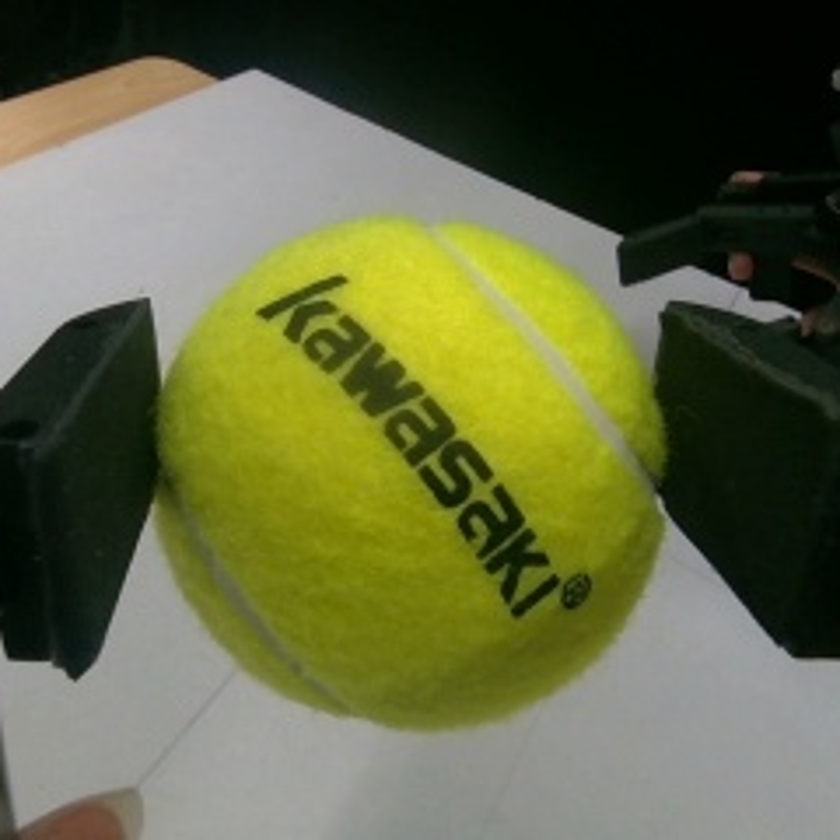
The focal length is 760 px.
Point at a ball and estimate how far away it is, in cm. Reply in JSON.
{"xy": [411, 439], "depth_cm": 8.7}
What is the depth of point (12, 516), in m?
0.08
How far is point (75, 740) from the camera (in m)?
0.22
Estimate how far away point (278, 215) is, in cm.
46.1
